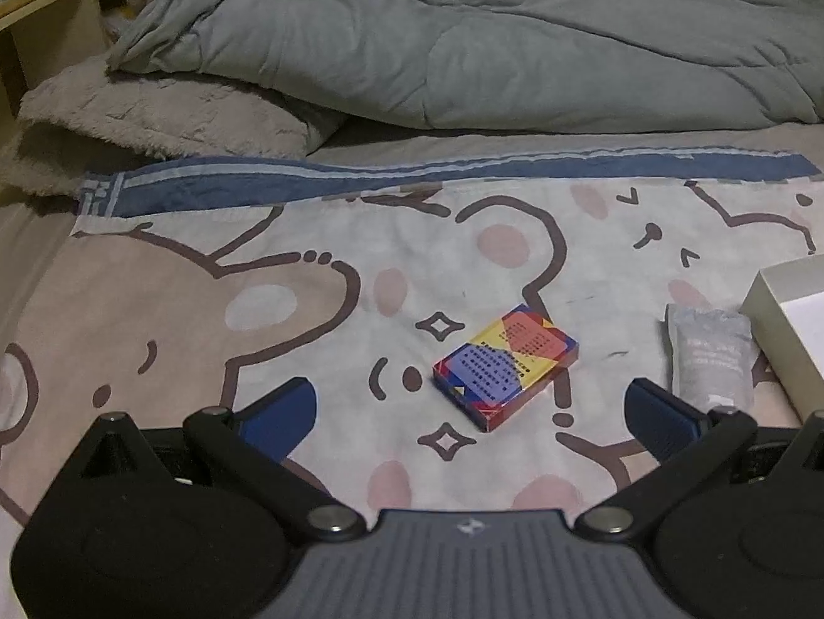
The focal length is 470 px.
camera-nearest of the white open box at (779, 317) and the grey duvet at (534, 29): The white open box
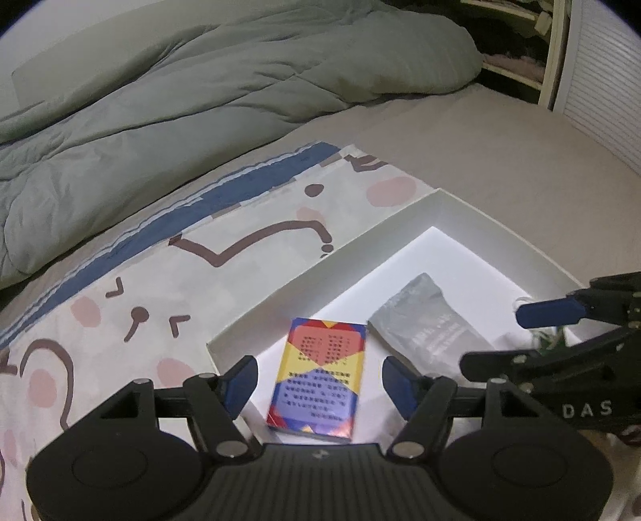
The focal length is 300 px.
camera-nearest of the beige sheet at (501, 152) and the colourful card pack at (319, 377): The colourful card pack
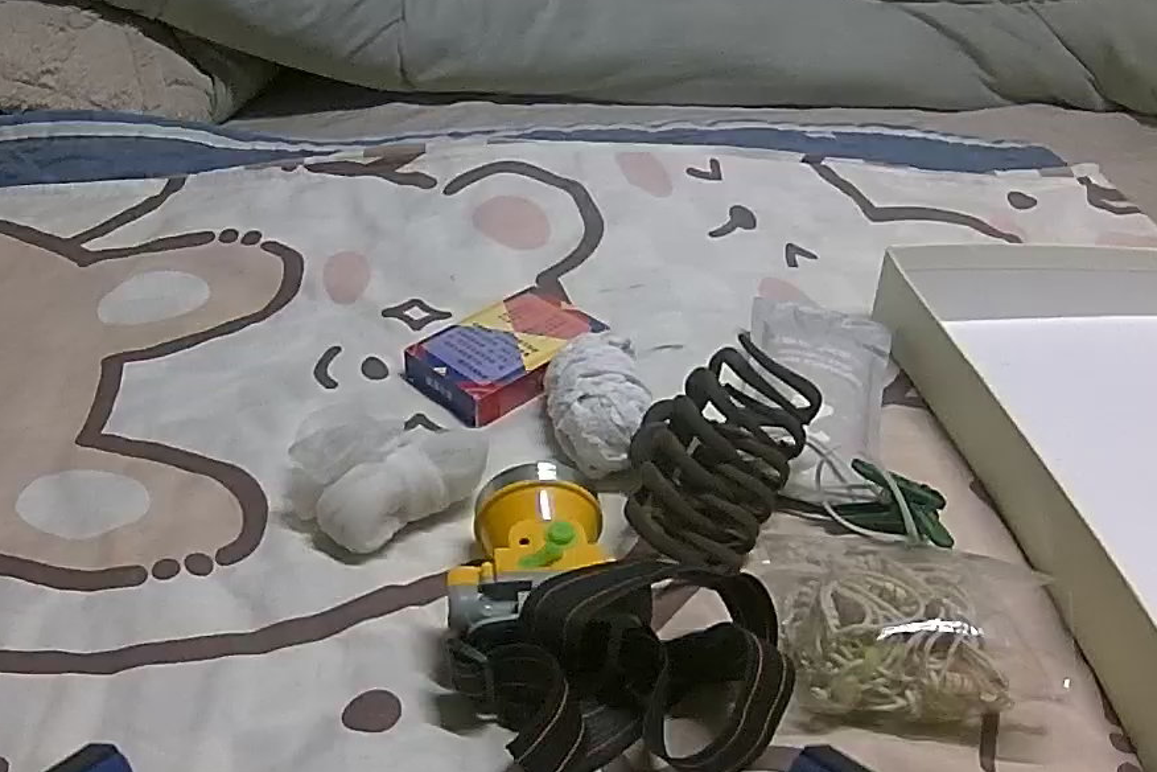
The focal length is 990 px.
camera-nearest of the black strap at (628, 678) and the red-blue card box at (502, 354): The black strap
